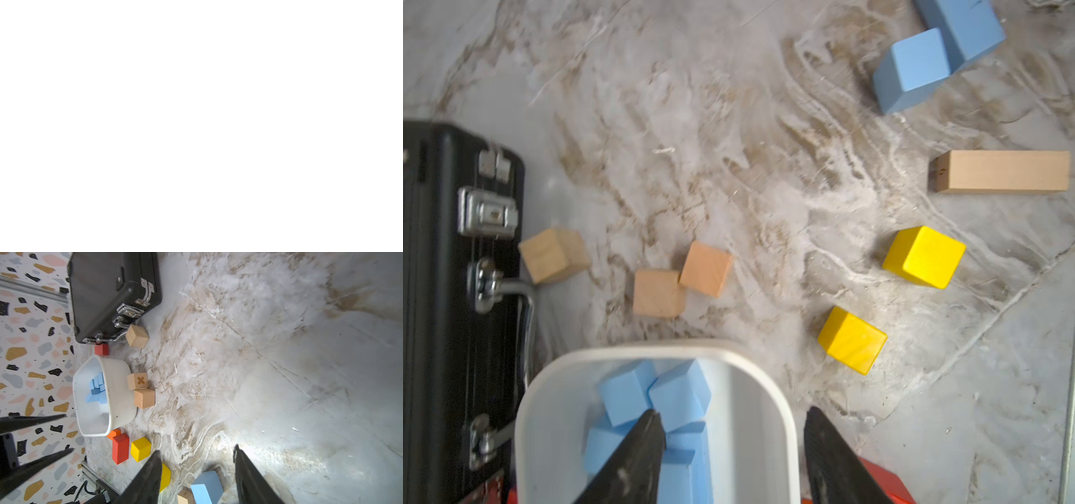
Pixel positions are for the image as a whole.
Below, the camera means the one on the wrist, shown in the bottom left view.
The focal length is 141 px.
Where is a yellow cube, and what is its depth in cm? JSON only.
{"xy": [141, 449], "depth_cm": 29.1}
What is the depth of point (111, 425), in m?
0.276
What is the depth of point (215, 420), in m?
0.207
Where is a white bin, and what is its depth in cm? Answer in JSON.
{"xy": [119, 395], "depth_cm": 29.1}
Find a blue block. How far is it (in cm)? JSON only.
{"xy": [208, 481], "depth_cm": 19.6}
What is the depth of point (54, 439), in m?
0.610
